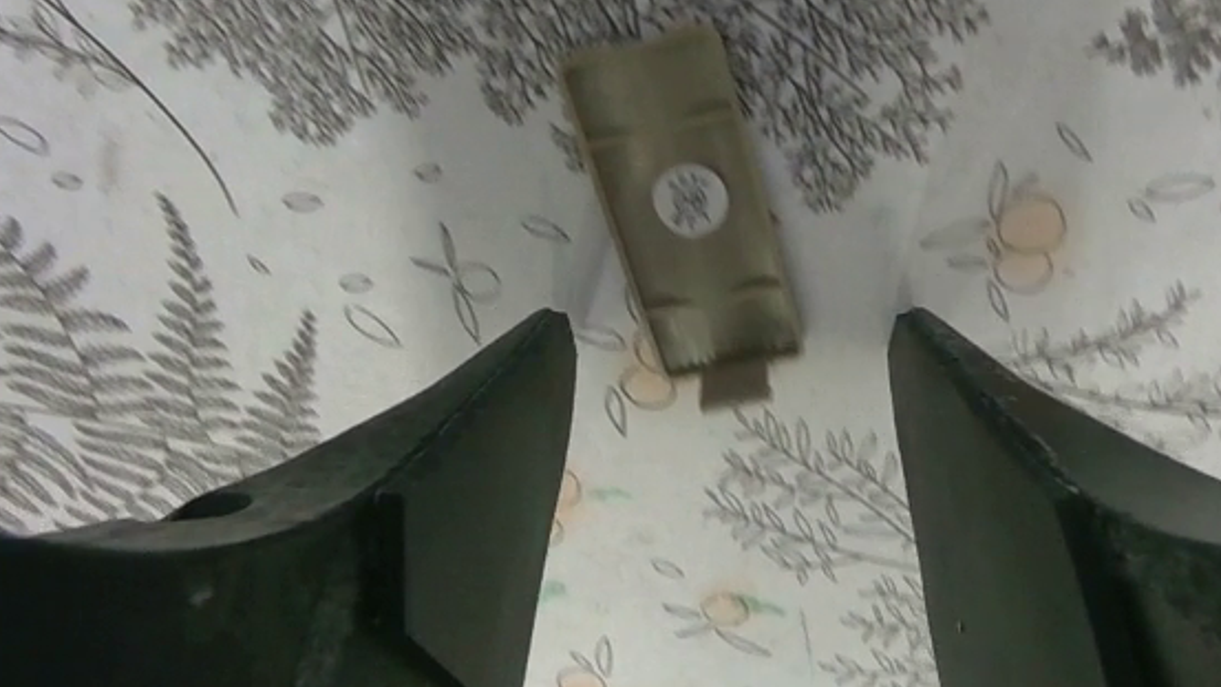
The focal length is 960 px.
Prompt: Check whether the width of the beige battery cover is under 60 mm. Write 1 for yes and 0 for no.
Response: 1

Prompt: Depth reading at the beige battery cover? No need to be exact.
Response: 136 mm

